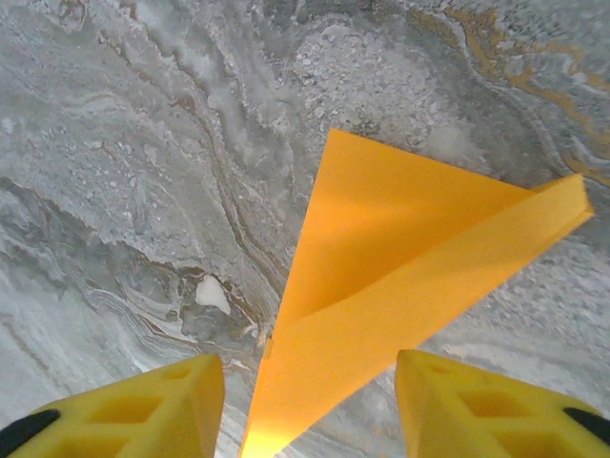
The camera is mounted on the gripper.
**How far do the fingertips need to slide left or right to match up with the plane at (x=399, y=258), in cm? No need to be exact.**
Right: 3 centimetres

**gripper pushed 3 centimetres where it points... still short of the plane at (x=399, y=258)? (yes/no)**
Yes

